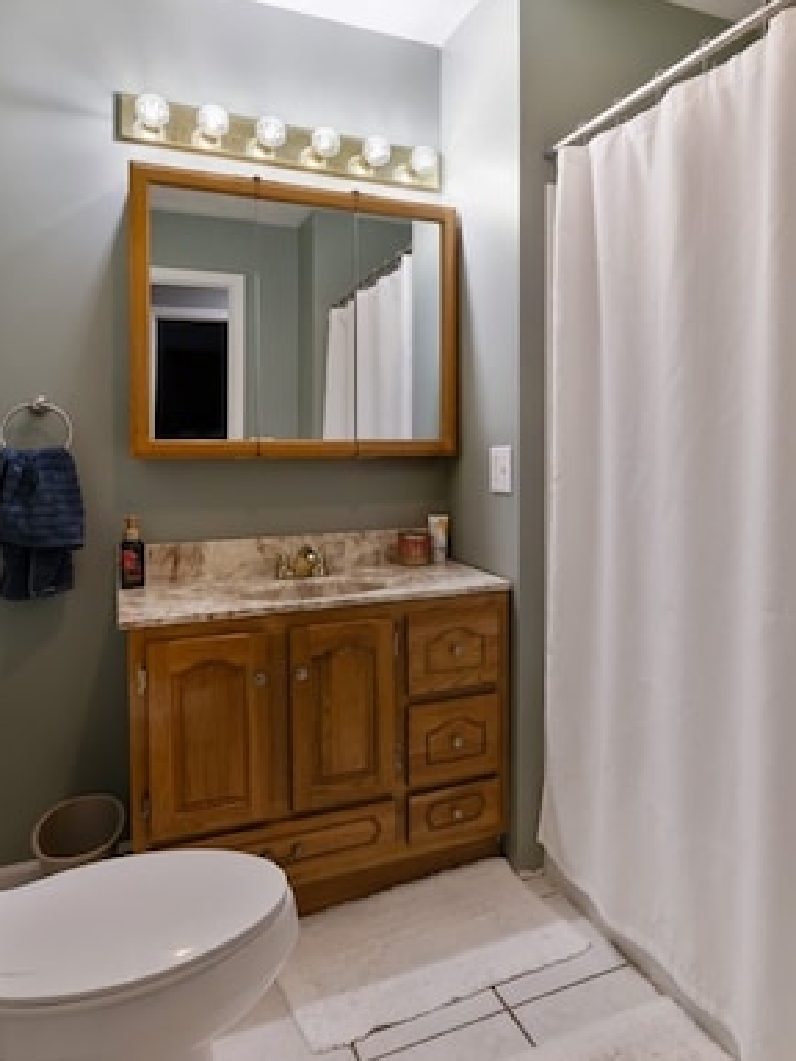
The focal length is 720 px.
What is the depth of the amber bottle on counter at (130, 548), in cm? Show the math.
Edges: (132, 516), (132, 588)
True span ~ 20.2 cm
Apparent span = 588 - 516 = 72 px
Depth = focal length * true span / apparent span = 720 * 20.2 / 72 = 202.0 cm
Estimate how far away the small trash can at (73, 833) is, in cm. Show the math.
Edges: (32, 833), (124, 833)
True span ~ 25.5 cm
Apparent span = 124 - 32 = 92 px
Depth = focal length * true span / apparent span = 720 * 25.5 / 92 = 199.6 cm
